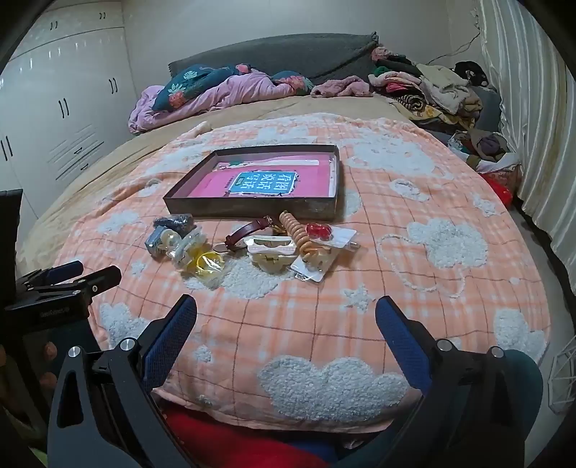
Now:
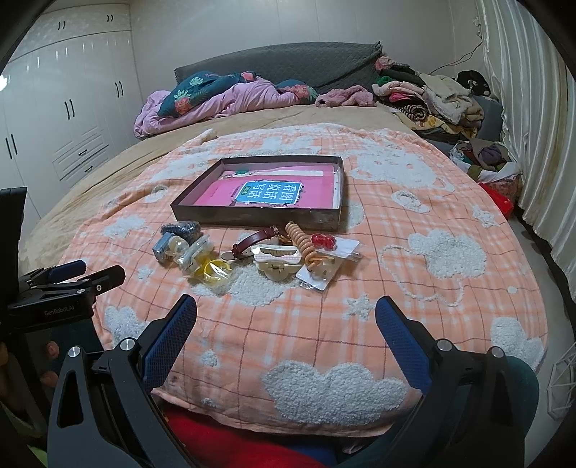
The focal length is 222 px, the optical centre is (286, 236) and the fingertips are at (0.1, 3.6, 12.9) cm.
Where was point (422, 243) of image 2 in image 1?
[421, 232]
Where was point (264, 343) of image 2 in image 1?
[259, 338]
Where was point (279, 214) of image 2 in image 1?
[273, 203]
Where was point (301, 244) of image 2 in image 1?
[296, 234]
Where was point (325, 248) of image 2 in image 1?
[321, 238]
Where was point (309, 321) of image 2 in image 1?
[305, 314]
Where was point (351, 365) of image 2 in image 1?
[350, 359]
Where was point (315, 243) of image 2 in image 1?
[311, 232]
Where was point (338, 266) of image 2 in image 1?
[335, 256]
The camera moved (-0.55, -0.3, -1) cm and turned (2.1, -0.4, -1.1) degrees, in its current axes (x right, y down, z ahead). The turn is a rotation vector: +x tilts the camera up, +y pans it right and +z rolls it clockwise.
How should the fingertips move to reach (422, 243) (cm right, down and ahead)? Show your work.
In image 1: (421, 232)
Lens distortion: too large to triangulate
Depth by eye ≈ 28.9 cm
Right of the camera ≈ 20.6 cm
Down from the camera ≈ 1.0 cm
Offset = (right, down, depth) − fingertips = (20.6, 1.0, 28.9) − (0.1, 3.6, 12.9) = (20.5, -2.6, 16.0) cm
Is that point where the fingertips would close? no
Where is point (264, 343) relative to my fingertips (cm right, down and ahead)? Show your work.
In image 1: (259, 338)
Lens distortion: small
Corrected for the turn = (259, 338) rotated by (-2.1, 0.4, 1.1) degrees = (258, 347)
Parallax in x = 258 − 264 = -6 px, too small to triangulate
Depth by eye ≈ 21.7 cm
Right of the camera ≈ -2.3 cm
Down from the camera ≈ 11.5 cm
Offset = (right, down, depth) − fingertips = (-2.3, 11.5, 21.7) − (0.1, 3.6, 12.9) = (-2.4, 7.9, 8.8) cm
Is that point where the fingertips would close? no
